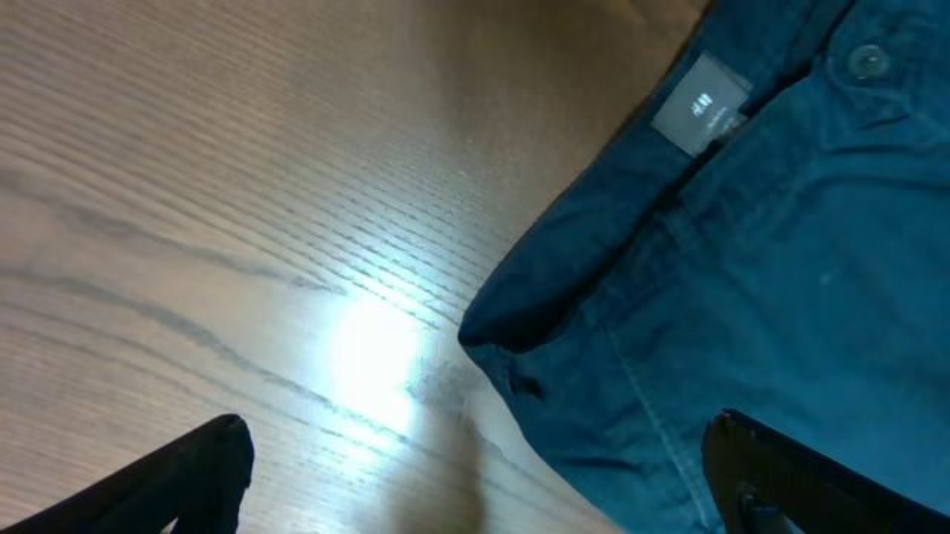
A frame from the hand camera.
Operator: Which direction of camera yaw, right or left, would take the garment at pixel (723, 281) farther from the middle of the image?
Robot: left
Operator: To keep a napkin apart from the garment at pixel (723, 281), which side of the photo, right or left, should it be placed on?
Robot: left
